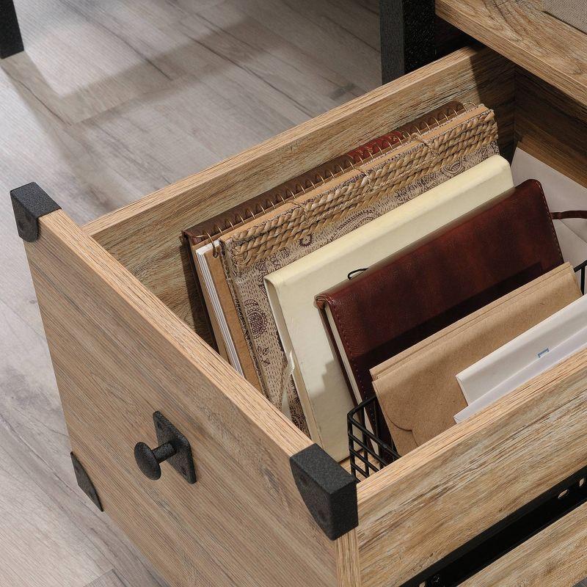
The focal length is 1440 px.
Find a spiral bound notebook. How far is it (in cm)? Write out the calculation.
Position in the image: (334, 221)
Edge pixels: (238, 318), (484, 107)
Size in pixels = sqrt((484 - 238)^2 + (318 - 107)^2) = 324 px
True size: about 26.5 cm
Depth = focal length * true size / size in pixels = 1440 * 26.5 / 324 = 117.8 cm
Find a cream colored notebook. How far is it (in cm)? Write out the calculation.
Position in the image: (337, 267)
Edge pixels: (295, 384), (491, 157)
Size in pixels = sqrt((491 - 295)^2 + (384 - 157)^2) = 300 px
True size: about 24.7 cm
Depth = focal length * true size / size in pixels = 1440 * 24.7 / 300 = 118.6 cm
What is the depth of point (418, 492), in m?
0.923
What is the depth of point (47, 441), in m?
1.455
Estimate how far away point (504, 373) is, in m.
1.111
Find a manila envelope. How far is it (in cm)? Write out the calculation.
Position in the image: (455, 350)
Edge pixels: (386, 419), (569, 266)
Size in pixels = sqrt((569 - 386)^2 + (419 - 266)^2) = 239 px
True size: about 18.7 cm
Depth = focal length * true size / size in pixels = 1440 * 18.7 / 239 = 112.7 cm
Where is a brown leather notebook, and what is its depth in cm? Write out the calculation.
Position in the image: (437, 283)
Edge pixels: (334, 347), (547, 213)
Size in pixels = sqrt((547 - 334)^2 + (347 - 213)^2) = 252 px
True size: about 20.6 cm
Depth = focal length * true size / size in pixels = 1440 * 20.6 / 252 = 117.7 cm
